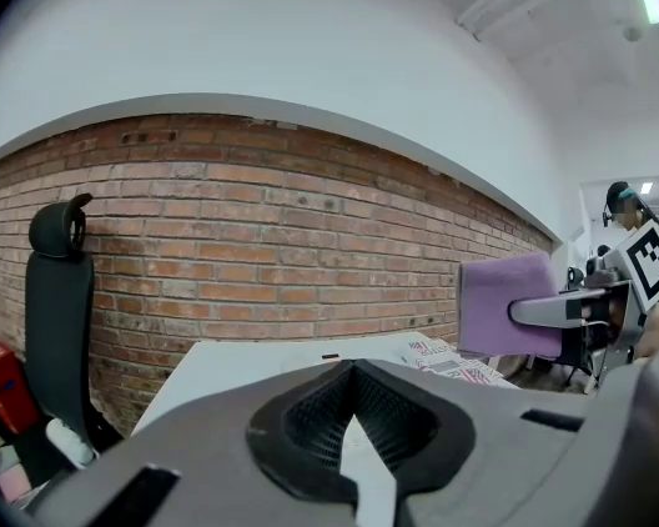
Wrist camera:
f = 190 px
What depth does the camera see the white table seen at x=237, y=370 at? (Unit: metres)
0.403 metres or so.
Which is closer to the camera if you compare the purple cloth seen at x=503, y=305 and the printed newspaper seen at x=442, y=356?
The purple cloth, it seems.
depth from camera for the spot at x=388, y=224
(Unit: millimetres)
Around 659 millimetres.
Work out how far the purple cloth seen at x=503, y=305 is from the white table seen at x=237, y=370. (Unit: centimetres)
roughly 52.9 centimetres
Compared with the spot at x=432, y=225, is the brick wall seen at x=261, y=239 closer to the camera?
Yes
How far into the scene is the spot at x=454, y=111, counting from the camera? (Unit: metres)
About 0.556 metres from the camera.
